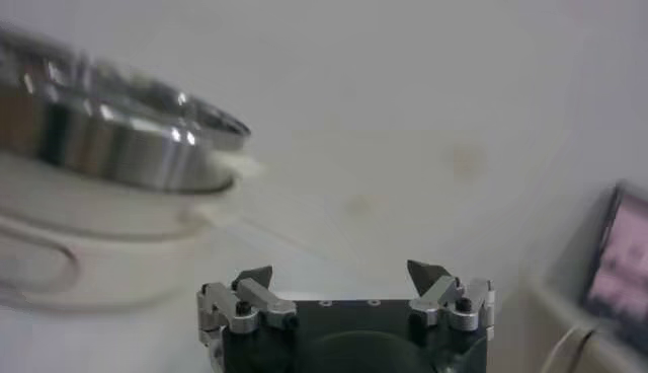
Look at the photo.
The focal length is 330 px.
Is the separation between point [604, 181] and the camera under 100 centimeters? Yes.
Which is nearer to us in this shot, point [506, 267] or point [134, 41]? Between point [506, 267] and point [134, 41], the lens is nearest to point [134, 41].
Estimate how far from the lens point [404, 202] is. From the viewpoint of this photo, point [404, 202] is 67.0 centimeters away.
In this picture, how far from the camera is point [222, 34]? The distance between the lens and point [222, 34] is 60.5 centimeters.
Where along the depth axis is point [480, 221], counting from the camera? In camera coordinates, point [480, 221] has a depth of 65.8 centimeters.
